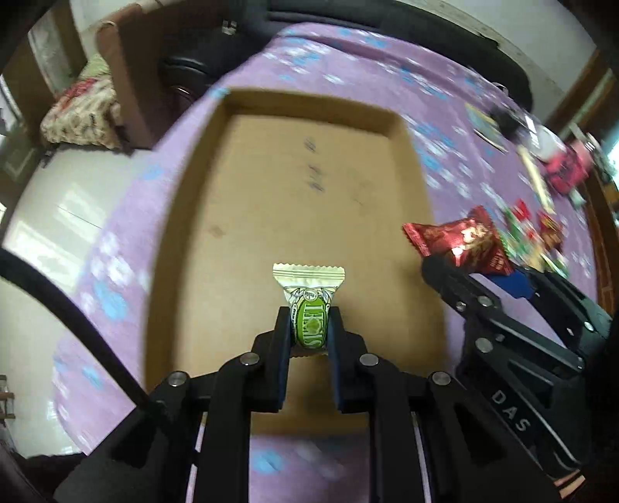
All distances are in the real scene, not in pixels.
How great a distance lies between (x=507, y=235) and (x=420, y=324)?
0.20 meters

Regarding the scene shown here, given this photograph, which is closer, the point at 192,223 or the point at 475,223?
the point at 475,223

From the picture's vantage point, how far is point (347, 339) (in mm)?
89

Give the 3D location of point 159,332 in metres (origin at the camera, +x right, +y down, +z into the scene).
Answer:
(-0.105, 0.055, 0.140)

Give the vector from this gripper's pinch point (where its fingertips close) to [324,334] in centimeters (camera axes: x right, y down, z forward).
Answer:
(0.8, 0.1, -2.7)

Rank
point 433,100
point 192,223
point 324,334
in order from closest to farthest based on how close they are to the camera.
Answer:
1. point 324,334
2. point 192,223
3. point 433,100

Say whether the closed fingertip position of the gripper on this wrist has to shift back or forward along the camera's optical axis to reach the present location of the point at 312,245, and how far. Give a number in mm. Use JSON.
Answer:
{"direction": "forward", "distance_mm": 57}

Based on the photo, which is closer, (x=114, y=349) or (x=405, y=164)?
(x=114, y=349)

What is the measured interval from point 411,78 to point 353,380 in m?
0.51

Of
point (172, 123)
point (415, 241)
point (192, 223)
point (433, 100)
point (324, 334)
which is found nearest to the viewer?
point (324, 334)

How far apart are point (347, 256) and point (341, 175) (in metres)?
0.08

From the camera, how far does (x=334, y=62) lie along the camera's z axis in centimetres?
29.4

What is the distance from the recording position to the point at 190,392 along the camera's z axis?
0.199 ft

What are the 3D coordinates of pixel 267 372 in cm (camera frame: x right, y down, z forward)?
(-1.3, 3.9, 7.2)

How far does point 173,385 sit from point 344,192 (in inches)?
7.67

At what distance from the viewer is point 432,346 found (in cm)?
14.8

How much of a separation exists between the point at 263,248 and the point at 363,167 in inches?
5.10

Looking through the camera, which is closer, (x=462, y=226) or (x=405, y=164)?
(x=462, y=226)

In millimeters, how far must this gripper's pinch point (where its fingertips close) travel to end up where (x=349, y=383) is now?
64

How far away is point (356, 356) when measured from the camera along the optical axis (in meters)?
0.08

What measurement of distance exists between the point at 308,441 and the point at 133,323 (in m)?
0.16

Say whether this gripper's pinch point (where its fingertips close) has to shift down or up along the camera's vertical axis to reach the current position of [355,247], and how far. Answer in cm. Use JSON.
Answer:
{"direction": "up", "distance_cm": 4.1}

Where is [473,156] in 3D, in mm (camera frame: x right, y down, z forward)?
(246, -146, 266)

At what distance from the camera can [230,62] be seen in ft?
2.71

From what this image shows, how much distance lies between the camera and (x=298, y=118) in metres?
0.24

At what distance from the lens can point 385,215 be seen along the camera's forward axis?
208 mm

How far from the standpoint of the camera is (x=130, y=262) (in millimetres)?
162
